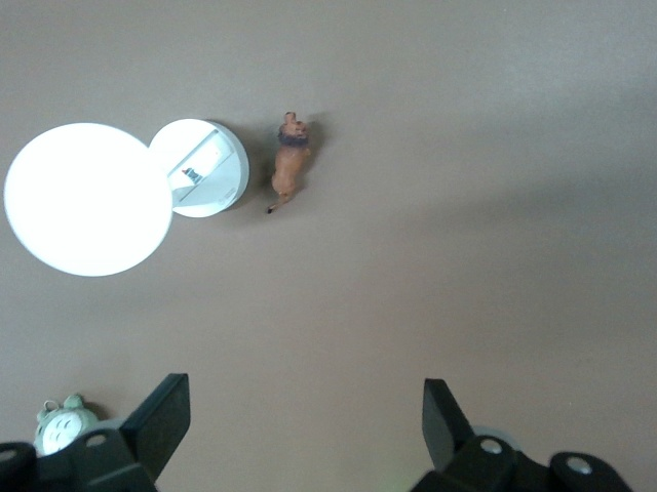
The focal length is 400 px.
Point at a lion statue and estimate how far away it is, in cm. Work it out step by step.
Position in the image: (290, 164)
Edges: (275, 161), (303, 165)
Size in the image = √((303 - 275)² + (165 - 161)²) = 28 px
True size ≈ 3.1 cm
Depth = focal length × true size / size in the image = 400 × 3.1 / 28 = 44.3 cm
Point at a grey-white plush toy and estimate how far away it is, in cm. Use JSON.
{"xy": [63, 422], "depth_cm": 58.9}
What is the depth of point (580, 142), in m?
0.47
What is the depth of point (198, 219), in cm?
53.3
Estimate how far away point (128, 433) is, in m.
0.11
